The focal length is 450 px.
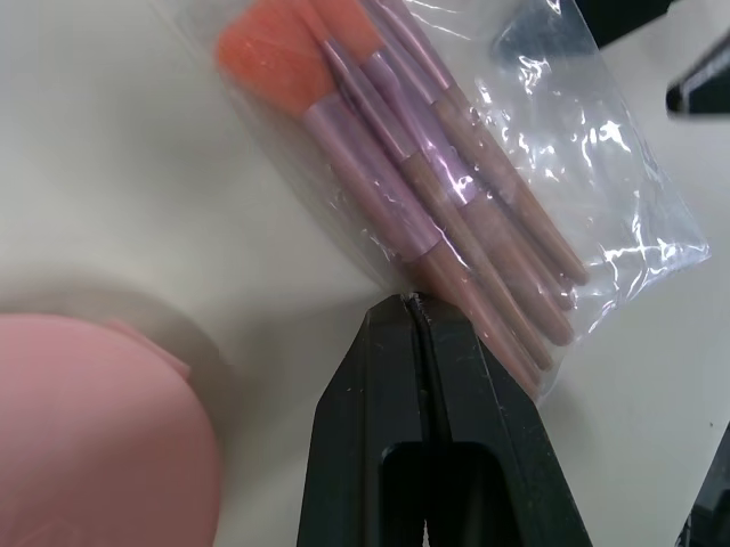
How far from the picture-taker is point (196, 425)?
0.238 feet

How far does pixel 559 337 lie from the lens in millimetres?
113

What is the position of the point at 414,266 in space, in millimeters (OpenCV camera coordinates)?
(12, 0, 98)

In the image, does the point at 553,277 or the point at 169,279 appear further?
the point at 553,277

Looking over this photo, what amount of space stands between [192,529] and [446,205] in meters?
0.077

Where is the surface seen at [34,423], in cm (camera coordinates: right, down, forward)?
(-4.7, 2.3, 6.4)

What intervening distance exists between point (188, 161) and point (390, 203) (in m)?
0.042

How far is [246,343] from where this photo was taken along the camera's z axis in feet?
0.284

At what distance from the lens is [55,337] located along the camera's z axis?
69mm

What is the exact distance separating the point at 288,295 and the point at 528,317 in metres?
0.059

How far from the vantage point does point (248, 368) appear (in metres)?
0.086

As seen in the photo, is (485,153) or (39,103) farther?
(485,153)

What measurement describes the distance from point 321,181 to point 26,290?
0.056m

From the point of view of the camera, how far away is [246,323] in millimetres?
87

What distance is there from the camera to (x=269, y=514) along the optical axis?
0.266 ft

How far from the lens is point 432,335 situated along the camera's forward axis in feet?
0.234

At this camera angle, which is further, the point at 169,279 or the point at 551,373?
the point at 551,373

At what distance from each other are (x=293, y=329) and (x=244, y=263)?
1.7 centimetres

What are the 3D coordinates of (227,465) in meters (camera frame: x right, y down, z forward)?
(-0.024, 0.036, 0.079)

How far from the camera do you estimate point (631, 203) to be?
132 mm

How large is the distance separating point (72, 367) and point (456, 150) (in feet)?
0.284
